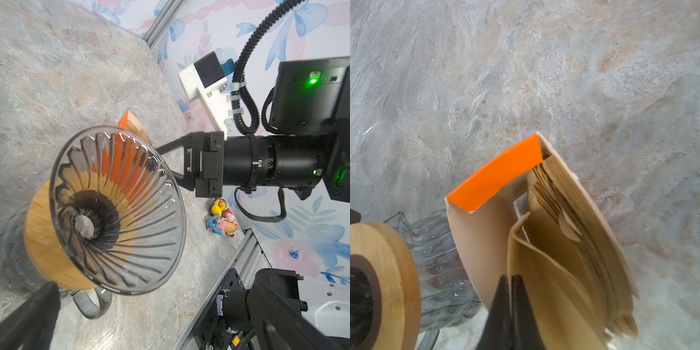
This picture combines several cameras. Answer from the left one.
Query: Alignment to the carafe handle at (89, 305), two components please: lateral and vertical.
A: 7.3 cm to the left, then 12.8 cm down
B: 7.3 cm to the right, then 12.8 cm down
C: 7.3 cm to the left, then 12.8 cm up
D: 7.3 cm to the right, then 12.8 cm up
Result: A
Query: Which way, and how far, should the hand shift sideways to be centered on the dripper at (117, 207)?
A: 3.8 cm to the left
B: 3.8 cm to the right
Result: A
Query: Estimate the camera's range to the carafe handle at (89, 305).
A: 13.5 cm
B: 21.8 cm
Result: B
